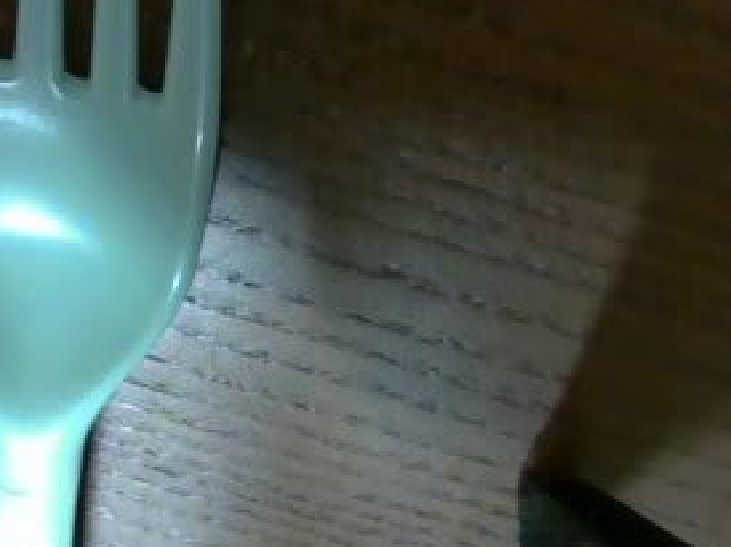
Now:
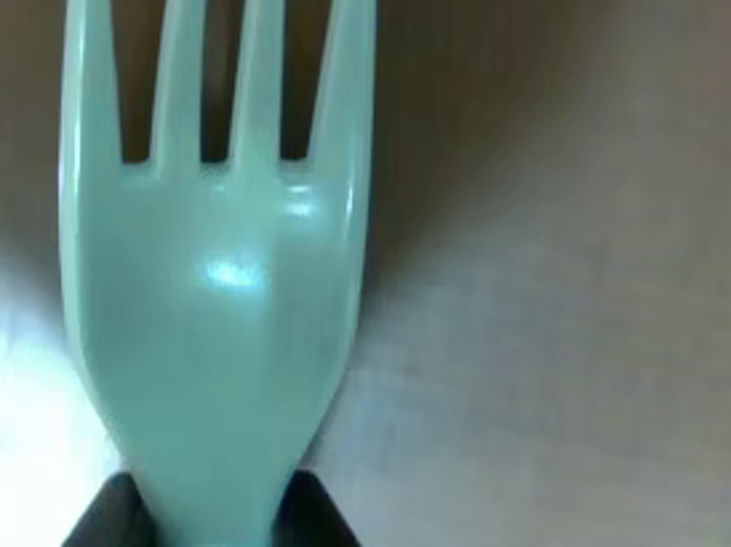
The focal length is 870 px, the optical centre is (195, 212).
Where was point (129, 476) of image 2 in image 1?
on the gripper
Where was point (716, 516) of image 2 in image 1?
out of view
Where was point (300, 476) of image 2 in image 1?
on the gripper
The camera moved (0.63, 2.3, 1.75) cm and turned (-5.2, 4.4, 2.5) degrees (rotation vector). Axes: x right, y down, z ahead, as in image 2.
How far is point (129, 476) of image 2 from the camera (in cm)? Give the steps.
In image 1: it moves with the camera, so can't triangulate
Depth ≈ 8.8 cm
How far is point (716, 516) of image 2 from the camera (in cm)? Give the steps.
In image 1: out of view, so can't triangulate
Depth ≈ 11.1 cm
